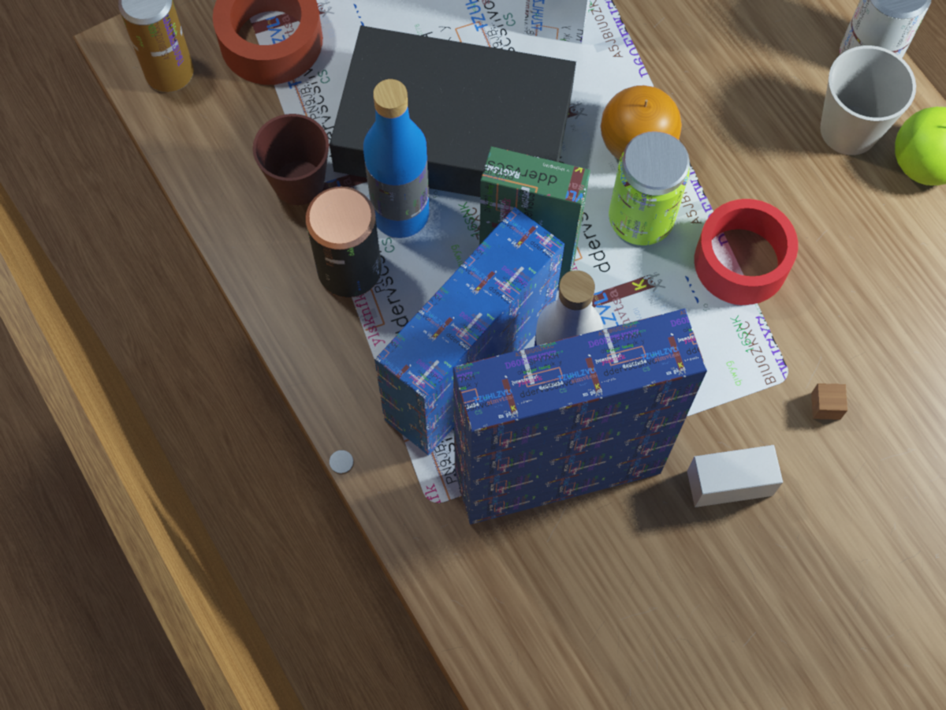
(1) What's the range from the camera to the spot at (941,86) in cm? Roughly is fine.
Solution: 256 cm
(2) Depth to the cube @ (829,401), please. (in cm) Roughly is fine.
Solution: 139 cm
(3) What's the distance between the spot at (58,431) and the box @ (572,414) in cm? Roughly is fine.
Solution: 140 cm
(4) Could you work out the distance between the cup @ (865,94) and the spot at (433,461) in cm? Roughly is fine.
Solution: 61 cm
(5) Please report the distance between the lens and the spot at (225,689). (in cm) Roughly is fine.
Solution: 91 cm
